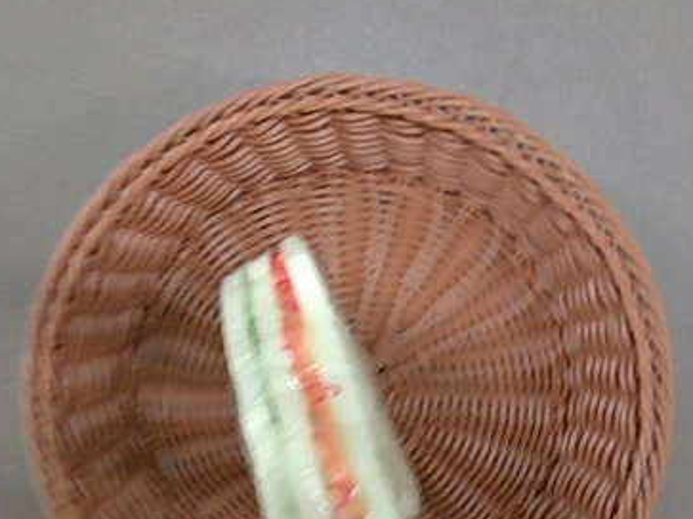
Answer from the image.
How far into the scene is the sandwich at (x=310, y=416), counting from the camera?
28.6 cm
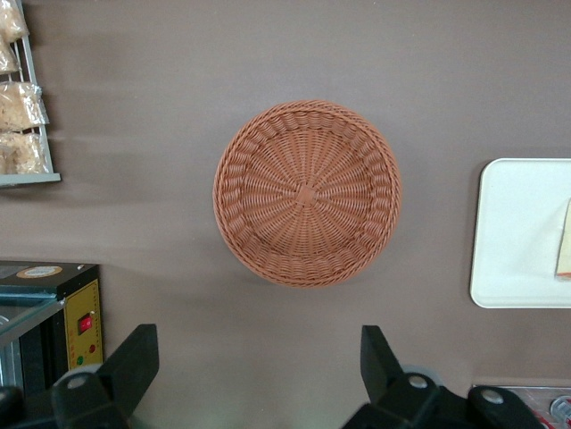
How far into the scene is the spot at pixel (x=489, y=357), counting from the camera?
64.6 cm
